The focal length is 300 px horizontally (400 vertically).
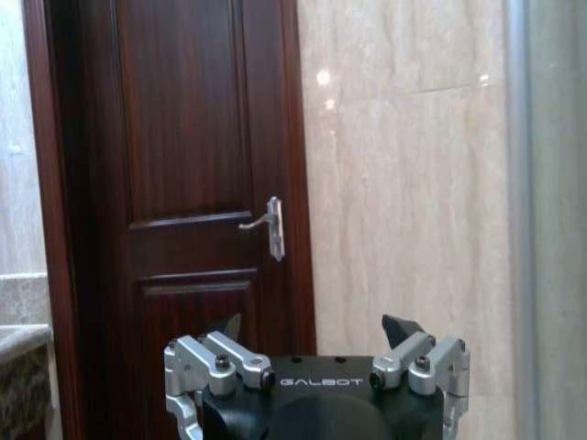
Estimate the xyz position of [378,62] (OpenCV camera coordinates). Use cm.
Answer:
(20.8, -30.9, 77.7)

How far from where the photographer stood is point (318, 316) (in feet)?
2.714

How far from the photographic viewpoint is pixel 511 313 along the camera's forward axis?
75.9 centimetres

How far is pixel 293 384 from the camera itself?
0.123m

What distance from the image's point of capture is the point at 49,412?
95.5 cm

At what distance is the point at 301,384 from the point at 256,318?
867 millimetres

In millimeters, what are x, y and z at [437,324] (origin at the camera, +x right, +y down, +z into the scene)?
(365, 204, 786)

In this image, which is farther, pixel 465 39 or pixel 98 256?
pixel 98 256

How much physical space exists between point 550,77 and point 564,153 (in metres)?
0.128

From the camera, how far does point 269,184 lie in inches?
36.50

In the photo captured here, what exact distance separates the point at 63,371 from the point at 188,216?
530 mm

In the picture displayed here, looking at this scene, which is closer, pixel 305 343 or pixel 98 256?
pixel 305 343

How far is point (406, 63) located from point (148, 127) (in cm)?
80.1

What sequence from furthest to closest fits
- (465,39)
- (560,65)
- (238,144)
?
(238,144) > (465,39) > (560,65)

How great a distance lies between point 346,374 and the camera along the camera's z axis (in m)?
0.127

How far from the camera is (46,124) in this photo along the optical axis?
0.896 meters

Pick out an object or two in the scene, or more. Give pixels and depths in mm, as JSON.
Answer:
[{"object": "dark door", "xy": [198, 182], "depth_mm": 963}]

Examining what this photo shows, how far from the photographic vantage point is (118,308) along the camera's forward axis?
3.352 feet
